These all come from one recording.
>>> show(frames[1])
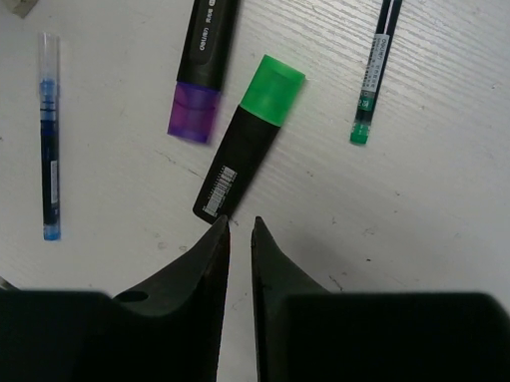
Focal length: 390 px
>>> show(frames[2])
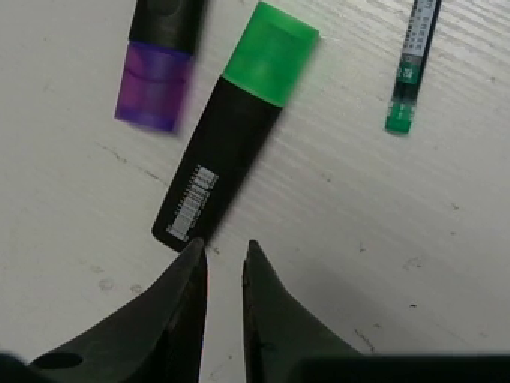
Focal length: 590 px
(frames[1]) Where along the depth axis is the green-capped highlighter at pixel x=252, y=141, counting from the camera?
22.3 cm
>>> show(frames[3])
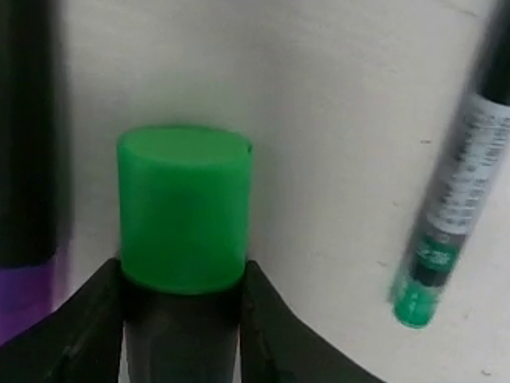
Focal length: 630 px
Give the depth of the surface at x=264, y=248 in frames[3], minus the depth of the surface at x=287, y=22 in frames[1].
-7.4 cm
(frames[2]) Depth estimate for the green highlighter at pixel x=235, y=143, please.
22.9 cm
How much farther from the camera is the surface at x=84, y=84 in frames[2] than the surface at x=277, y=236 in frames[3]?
11.0 cm
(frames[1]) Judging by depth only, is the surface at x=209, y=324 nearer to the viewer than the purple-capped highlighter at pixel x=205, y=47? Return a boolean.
true
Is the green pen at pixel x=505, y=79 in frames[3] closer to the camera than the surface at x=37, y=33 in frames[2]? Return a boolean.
true
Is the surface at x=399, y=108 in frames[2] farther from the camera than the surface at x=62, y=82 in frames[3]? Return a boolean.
true
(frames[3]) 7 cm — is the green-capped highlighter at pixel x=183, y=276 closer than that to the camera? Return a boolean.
false
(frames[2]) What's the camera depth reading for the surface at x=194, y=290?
11.8 cm
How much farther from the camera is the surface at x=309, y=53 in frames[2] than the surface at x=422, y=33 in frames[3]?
10.6 cm
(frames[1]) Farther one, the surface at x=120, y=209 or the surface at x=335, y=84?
the surface at x=120, y=209
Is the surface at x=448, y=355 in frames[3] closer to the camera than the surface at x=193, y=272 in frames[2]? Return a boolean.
false
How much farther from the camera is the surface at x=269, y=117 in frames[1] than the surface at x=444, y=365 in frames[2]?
18.4 cm
